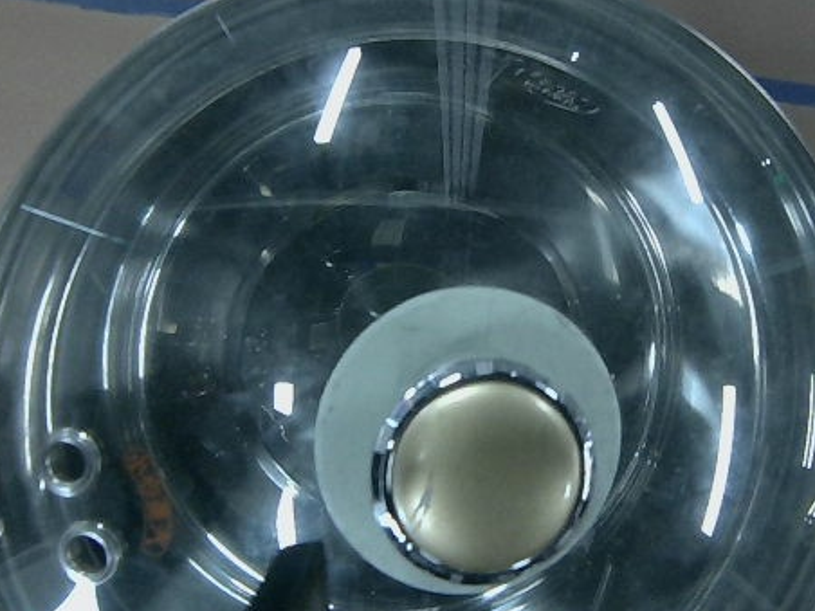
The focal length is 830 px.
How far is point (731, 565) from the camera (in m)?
0.25
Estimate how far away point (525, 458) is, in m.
0.16
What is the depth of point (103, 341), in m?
0.23
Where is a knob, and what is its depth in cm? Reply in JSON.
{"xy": [484, 474], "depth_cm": 16.1}
